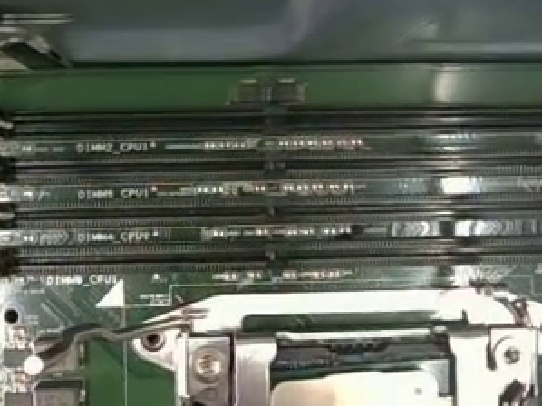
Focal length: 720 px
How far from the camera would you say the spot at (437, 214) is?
17.2 cm

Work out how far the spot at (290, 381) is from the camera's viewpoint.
16.2 cm

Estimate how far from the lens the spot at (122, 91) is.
16.1 cm

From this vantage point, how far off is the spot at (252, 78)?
16.6 cm

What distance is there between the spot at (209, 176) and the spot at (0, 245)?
4.9 cm

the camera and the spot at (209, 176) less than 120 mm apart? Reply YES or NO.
NO

